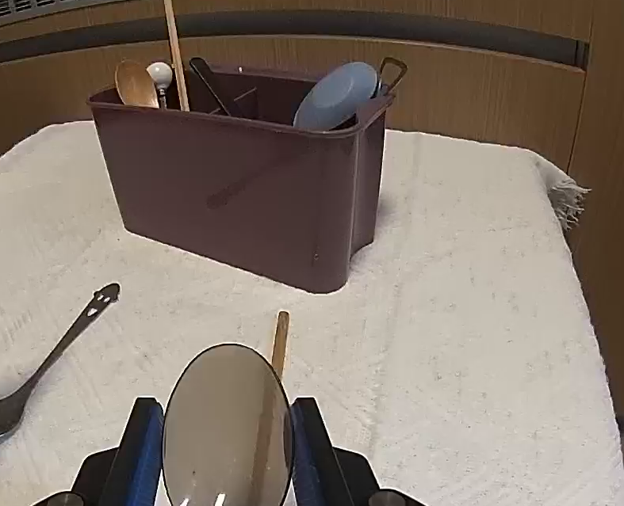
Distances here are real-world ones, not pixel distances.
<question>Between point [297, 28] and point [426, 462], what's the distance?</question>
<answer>41.9 cm</answer>
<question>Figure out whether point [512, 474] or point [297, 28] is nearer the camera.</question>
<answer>point [512, 474]</answer>
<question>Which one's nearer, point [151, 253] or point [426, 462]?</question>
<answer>point [426, 462]</answer>
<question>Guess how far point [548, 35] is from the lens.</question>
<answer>40.7 cm</answer>
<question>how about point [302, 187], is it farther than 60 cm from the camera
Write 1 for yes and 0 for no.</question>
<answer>0</answer>
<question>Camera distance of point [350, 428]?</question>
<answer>21.7 cm</answer>
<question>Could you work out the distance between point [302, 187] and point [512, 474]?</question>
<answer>18.0 cm</answer>
